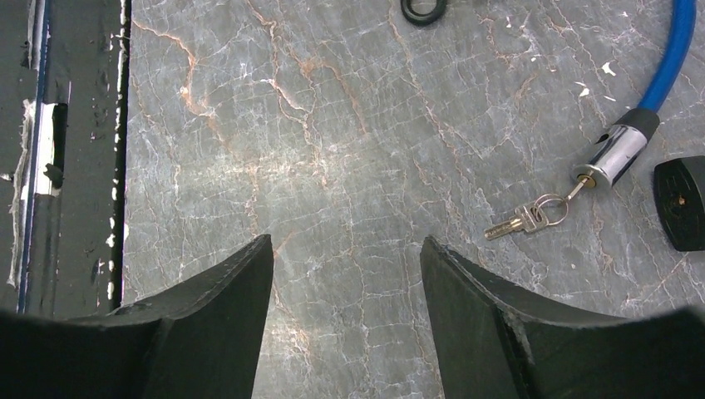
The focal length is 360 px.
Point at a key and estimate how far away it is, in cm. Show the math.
Location: (529, 220)
Endpoints: (485, 232), (544, 213)
Apparent span = sqrt((544 - 485)^2 + (232 - 213)^2) = 62 px
Real span ≈ 4.1 cm
Depth = focal length * real span / apparent span = 360 * 4.1 / 62 = 23.8 cm
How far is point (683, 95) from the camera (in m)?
0.25
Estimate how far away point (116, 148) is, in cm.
25.8
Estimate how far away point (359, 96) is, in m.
0.26
